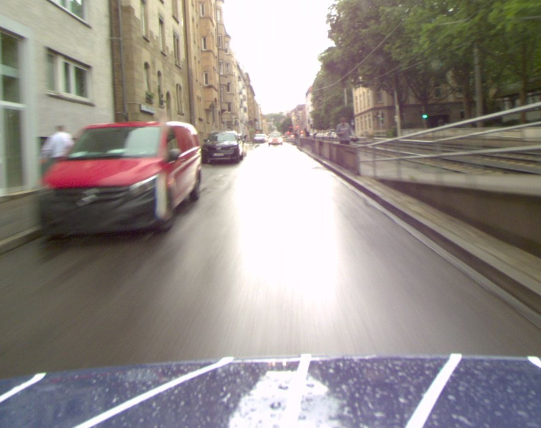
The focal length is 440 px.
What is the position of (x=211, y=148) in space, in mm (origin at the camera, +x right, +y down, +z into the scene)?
(-2874, -3334, 22205)

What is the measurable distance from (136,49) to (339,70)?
1699 inches

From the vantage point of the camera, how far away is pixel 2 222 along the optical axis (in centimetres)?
919

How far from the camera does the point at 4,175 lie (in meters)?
11.6

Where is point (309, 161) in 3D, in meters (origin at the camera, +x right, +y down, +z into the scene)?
(2.26, -2.98, 24.59)

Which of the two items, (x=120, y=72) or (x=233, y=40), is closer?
(x=120, y=72)

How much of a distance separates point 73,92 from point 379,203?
10.8 meters

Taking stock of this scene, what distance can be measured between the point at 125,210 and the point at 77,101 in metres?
10.2

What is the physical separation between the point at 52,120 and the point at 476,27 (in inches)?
1092

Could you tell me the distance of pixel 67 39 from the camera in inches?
549

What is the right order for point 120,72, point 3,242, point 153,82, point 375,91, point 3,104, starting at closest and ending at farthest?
point 3,242 → point 3,104 → point 120,72 → point 153,82 → point 375,91

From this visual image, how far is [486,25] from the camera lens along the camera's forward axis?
26320mm

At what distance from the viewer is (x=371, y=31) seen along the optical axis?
148 ft

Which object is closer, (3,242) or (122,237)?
(122,237)

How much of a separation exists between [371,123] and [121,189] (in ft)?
238

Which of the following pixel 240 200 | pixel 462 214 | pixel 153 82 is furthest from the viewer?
pixel 153 82

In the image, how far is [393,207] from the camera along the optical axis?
8.94 meters

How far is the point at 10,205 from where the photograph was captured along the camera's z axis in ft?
36.5

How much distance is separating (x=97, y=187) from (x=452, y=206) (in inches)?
202

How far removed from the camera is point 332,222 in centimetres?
880

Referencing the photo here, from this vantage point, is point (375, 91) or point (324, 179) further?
point (375, 91)

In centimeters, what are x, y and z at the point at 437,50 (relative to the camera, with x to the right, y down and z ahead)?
(1266, -1215, 3081)

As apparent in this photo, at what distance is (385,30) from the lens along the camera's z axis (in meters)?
44.3
